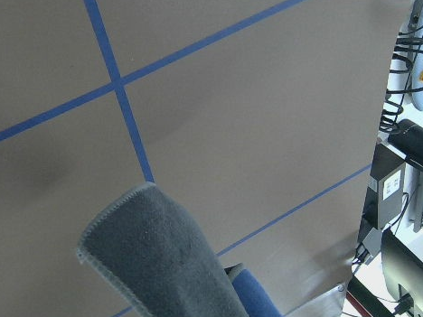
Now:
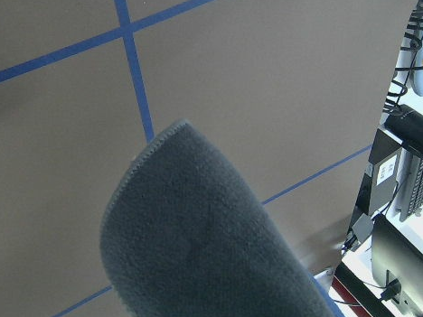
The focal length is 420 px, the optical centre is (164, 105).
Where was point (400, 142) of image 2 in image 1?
[404, 156]
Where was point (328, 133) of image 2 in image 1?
[324, 157]
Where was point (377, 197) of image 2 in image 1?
[385, 211]
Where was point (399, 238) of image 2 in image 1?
[407, 254]
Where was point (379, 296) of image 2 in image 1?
[392, 310]
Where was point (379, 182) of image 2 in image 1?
[385, 197]
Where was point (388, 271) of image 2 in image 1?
[399, 285]
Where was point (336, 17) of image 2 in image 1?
[320, 52]
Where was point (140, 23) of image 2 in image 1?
[130, 77]
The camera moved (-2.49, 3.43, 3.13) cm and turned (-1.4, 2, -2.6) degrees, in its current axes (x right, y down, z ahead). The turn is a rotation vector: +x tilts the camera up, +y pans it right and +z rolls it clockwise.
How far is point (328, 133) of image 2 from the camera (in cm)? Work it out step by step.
In image 1: (324, 157)
Lens distortion: small
Corrected for the turn = (324, 157) rotated by (1.4, -2, 2.6) degrees = (305, 153)
Shift in x = 305 - 328 = -23 px
Pixels from centre = 305 - 164 = 141 px
Depth = (focal length × move right - pixels from centre × move ahead) / shift = (420 × (-2.49) - 141 × 3.13) / (-23) = (-1045.8 - 441.33) / (-23) = -1487.13 / (-23) = 64.7 cm
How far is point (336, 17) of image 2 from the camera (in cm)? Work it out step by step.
In image 1: (320, 52)
Lens distortion: small
Corrected for the turn = (320, 52) rotated by (1.4, -2, 2.6) degrees = (306, 49)
Shift in y = 49 - 17 = 32 px
Pixels from centre = 49 - 105 = -56 px
Depth = (focal length × move down - pixels from centre × move ahead) / shift = (420 × 3.43 - (-56) × 3.13) / 32 = (1440.6 - (-175.28)) / 32 = 1615.88 / 32 = 50.5 cm
